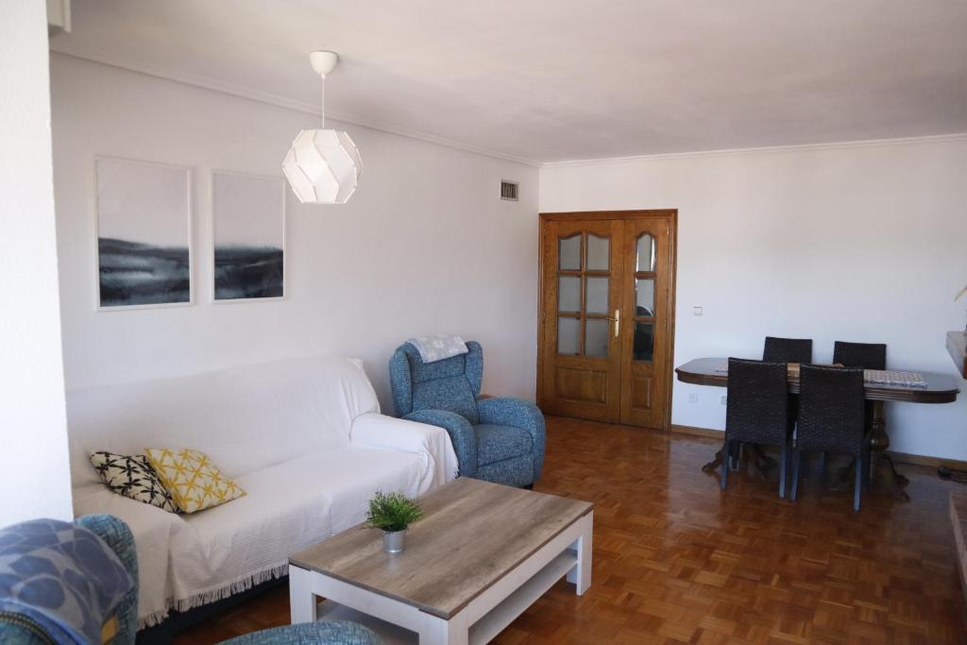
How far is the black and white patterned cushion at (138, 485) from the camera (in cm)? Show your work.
Edges: (89, 454), (177, 511)
Real span ≈ 41.5 cm
Apparent span = √((177 - 89)² + (511 - 454)²) = 105 px
Focal length ≈ 700 px
Distance = focal length × real span / apparent span = 700 × 41.5 / 105 = 276.7 cm
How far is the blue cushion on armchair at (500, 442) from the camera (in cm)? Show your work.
Edges: (477, 445), (532, 445)
Real span ≈ 32.8 cm
Apparent span = 532 - 477 = 55 px
Distance = focal length × real span / apparent span = 700 × 32.8 / 55 = 417.5 cm
